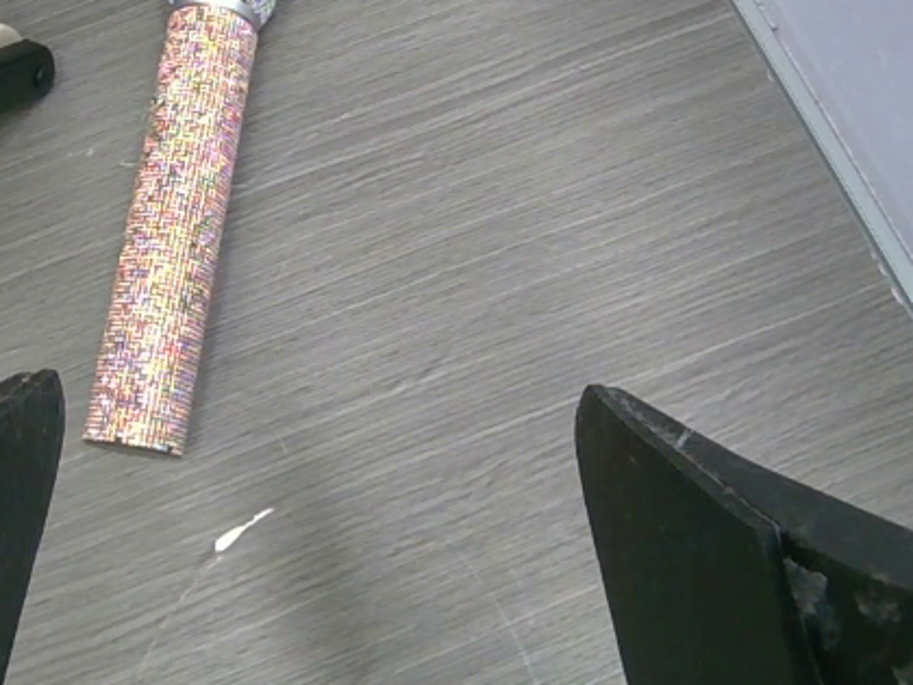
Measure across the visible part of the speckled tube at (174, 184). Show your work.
Physical size ≈ 3.8 cm
Opposite edges: (136, 178), (230, 195)
Apparent size = √((230 − 136)² + (195 − 178)²) = 96 px
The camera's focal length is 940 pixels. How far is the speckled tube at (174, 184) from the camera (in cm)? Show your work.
Distance = focal length × physical size / apparent size = 940 × 3.8 / 96 = 37.2 cm
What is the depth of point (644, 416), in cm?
12.5
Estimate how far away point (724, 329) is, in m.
0.381
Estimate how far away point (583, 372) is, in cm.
37.8
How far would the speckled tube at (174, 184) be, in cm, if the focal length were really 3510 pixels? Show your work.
Distance = focal length × physical size / apparent size = 3510 × 3.8 / 96 = 138.9 cm
